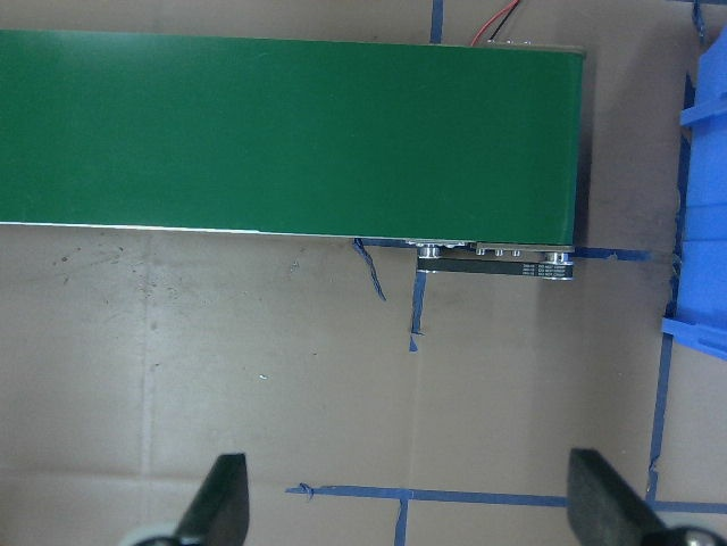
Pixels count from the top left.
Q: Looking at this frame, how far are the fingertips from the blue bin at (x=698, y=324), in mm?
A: 391
